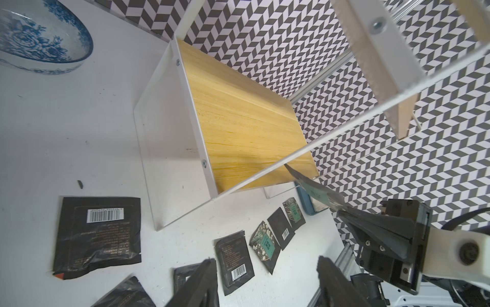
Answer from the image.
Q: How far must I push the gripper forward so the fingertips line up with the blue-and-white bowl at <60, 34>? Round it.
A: 0.23 m.
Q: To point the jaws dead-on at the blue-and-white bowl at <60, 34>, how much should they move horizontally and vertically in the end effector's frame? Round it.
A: 0.28 m left; 0.13 m up.
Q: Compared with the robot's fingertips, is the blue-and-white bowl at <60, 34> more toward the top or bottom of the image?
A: Top.
